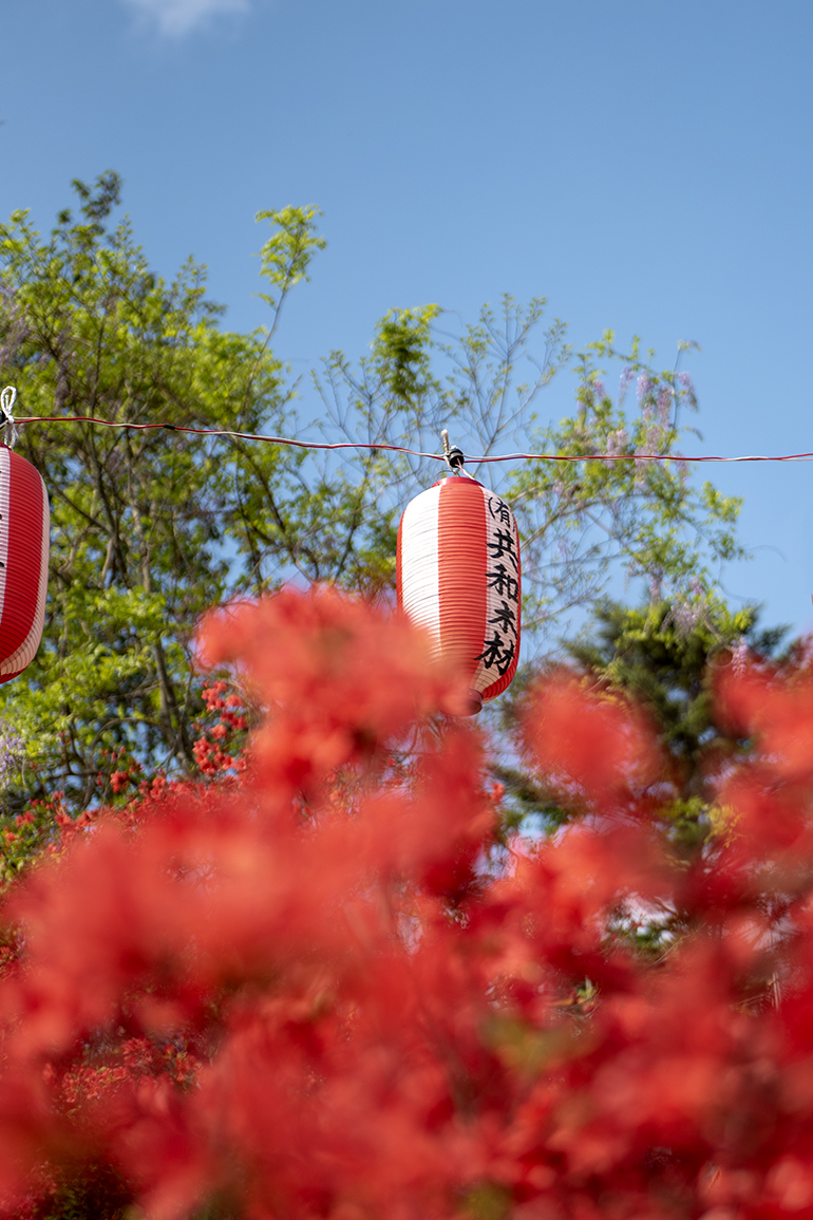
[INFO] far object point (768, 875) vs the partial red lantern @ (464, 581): the partial red lantern @ (464, 581)
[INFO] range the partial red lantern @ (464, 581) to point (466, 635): 0.11 meters
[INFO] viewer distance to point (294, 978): 1.45 meters
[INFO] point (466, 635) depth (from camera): 2.43 meters
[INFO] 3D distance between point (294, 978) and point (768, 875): 0.59 meters
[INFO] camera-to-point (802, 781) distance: 1.55 meters
